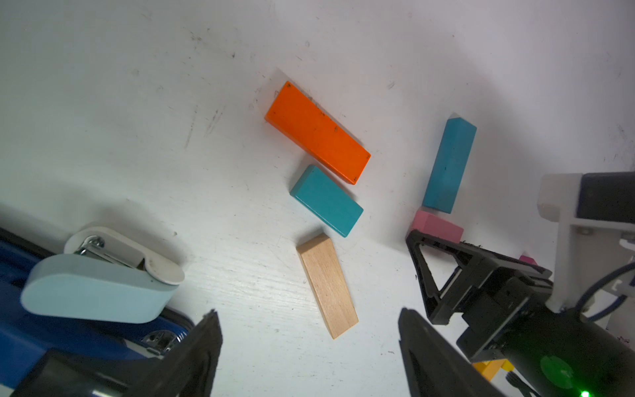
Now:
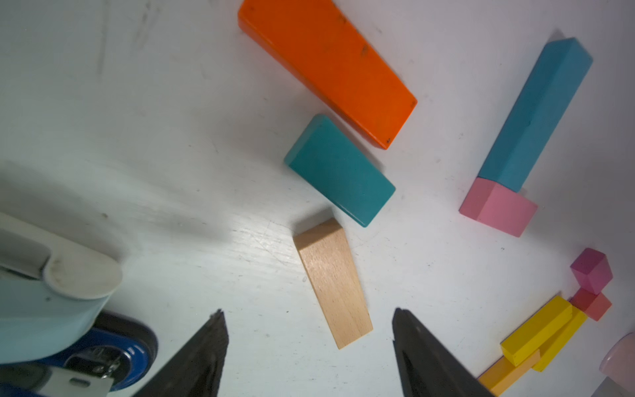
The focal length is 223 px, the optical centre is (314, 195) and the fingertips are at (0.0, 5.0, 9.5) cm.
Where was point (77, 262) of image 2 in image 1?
[160, 262]
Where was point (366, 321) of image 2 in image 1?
[353, 313]
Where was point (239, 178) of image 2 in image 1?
[261, 206]
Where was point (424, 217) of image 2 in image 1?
[387, 231]
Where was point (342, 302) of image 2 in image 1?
[334, 295]
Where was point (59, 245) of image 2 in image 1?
[148, 252]
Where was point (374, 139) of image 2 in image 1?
[346, 178]
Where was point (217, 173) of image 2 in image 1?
[247, 203]
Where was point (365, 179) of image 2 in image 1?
[343, 204]
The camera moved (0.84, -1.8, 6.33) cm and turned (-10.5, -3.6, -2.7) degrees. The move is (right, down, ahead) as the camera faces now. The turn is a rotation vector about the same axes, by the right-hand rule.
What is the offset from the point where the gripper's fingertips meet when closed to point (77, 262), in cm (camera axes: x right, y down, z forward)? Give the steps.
In image 1: (160, 262)
Lens distortion: small
With the camera's turn undone = (160, 262) rotated by (10.5, 3.6, 2.7) degrees = (183, 211)
Shift in x = 183 - 77 = 106 px
Pixels from centre = 183 - 314 = -131 px
Depth = (focal length · move right - pixels from centre · move ahead) / shift = (223 · 0.84 - (-131) · 6.33) / 106 = (187.32 - (-829.23)) / 106 = 1016.55 / 106 = 9.6 cm
Right of the camera ≈ -10.3 cm
Down from the camera ≈ 2.7 cm
Offset = (right, down, depth) - fingertips = (-10.3, 2.7, 9.6) - (0.0, 5.0, 9.5) = (-10.3, -2.3, 0.1) cm
Between the fingers? no
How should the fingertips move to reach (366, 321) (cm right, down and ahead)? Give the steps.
In image 1: (353, 313)
Lens distortion: small
With the camera's turn undone = (353, 313) rotated by (10.5, 3.6, 2.7) degrees = (360, 268)
Shift in y = 268 - 321 = -53 px
Pixels from centre = 268 - 195 = 73 px
Depth = (focal length · move down - pixels from centre · move ahead) / shift = (223 · (-1.8) - 73 · 6.33) / (-53) = (-401.4 - 462.09) / (-53) = -863.49 / (-53) = 16.3 cm
Right of the camera ≈ 3.8 cm
Down from the camera ≈ 8.6 cm
Offset = (right, down, depth) - fingertips = (3.8, 8.6, 16.3) - (0.0, 5.0, 9.5) = (3.8, 3.6, 6.8) cm
Between the fingers? no
